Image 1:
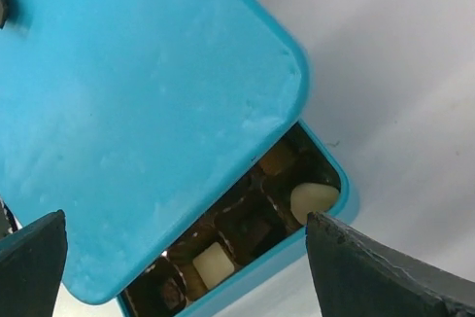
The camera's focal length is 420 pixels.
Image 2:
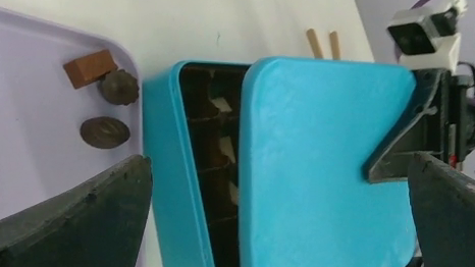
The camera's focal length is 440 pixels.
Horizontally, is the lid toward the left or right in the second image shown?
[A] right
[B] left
[A] right
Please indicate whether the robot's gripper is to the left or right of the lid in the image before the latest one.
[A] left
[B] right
[B] right
